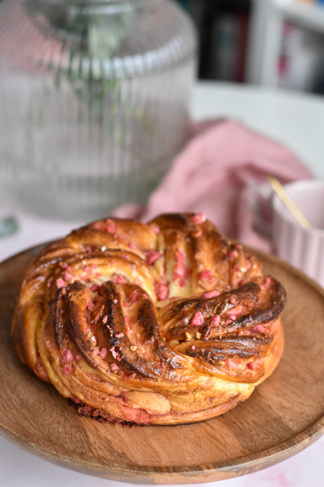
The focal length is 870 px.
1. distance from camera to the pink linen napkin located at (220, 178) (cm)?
about 104cm
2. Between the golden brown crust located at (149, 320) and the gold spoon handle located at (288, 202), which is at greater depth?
the gold spoon handle
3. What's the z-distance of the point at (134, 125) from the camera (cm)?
about 96cm
